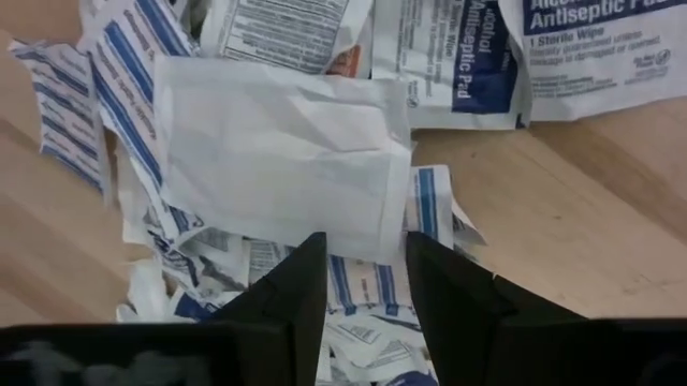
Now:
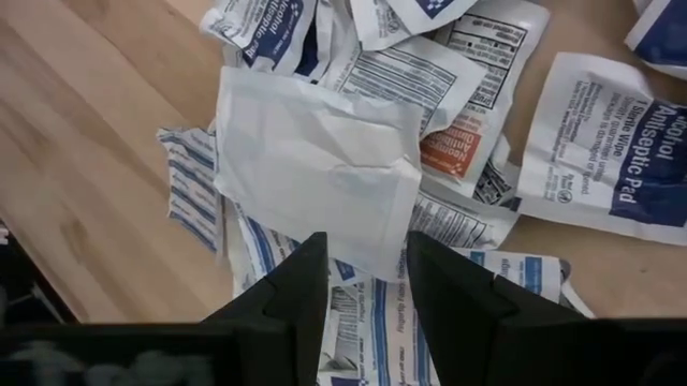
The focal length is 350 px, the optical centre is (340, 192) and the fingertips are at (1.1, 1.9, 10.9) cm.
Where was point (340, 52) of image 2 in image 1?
out of view
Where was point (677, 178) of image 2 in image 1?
[497, 68]
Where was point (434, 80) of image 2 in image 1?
out of view
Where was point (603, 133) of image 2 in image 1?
[435, 36]
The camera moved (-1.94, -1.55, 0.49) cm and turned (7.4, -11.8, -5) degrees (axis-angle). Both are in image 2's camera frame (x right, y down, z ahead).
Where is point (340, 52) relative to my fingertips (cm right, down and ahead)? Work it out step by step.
Same point in image 1: out of view, so can't triangulate
Depth by eye: about 12.0 cm
Right of the camera = (x - centre x) * depth / focal length = (340 - 340) * 12.0 / 350 = 0.0 cm
Down from the camera = (y - centre y) * depth / focal length = (52 - 192) * 12.0 / 350 = -4.8 cm
From the fingertips = (right, down, depth) - fingertips = (0.0, -4.8, 12.0) - (1.1, 1.9, 10.9) = (-1.1, -6.7, 1.1) cm
Between the fingers? no
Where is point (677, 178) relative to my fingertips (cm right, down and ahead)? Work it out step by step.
Same point in image 1: (497, 68)
Lens distortion: small
Corrected for the turn = (497, 68) rotated by (-7.4, 11.8, 5) degrees = (595, 123)
Disparity in x = 595 - 677 = -82 px
Pixels from centre = 595 - 340 = 255 px
Depth = (focal length * move right - pixels from centre * move ahead) / disparity = (350 * (-1.94) - 255 * 0.49) / (-82) = (-679 - 124.95) / (-82) = -803.95 / (-82) = 9.8 cm
Right of the camera: about 9.6 cm
Down from the camera: about -0.4 cm
From the fingertips = (right, down, depth) - fingertips = (9.6, -0.4, 9.8) - (1.1, 1.9, 10.9) = (8.5, -2.3, -1.1) cm
Between the fingers? no
